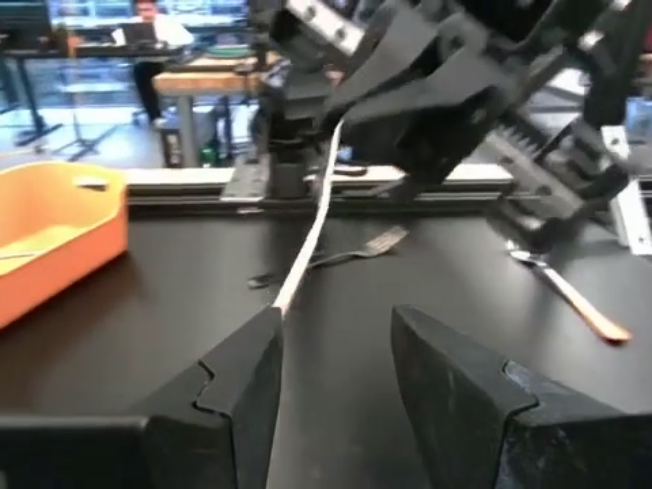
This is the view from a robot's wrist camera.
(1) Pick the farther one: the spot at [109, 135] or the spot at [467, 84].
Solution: the spot at [109, 135]
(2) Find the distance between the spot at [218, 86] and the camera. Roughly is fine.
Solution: around 1.7 meters
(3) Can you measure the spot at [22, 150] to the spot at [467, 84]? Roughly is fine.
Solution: around 4.0 meters
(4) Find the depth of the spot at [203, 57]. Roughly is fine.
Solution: around 1.9 meters
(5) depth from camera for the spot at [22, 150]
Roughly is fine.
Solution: around 3.3 meters
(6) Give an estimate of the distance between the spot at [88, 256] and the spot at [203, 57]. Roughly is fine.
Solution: around 1.8 meters
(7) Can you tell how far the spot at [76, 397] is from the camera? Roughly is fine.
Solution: around 0.3 meters
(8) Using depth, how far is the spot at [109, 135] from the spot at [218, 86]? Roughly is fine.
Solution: around 2.5 meters
